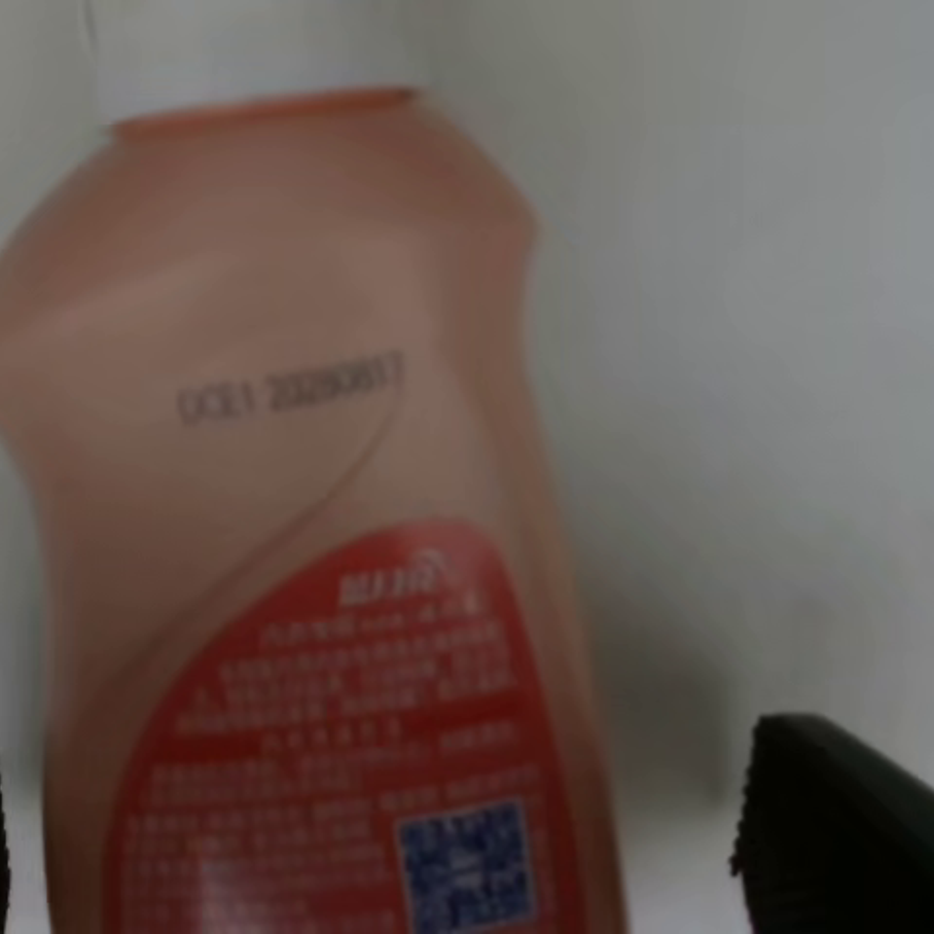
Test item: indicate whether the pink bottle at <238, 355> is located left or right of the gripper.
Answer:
left
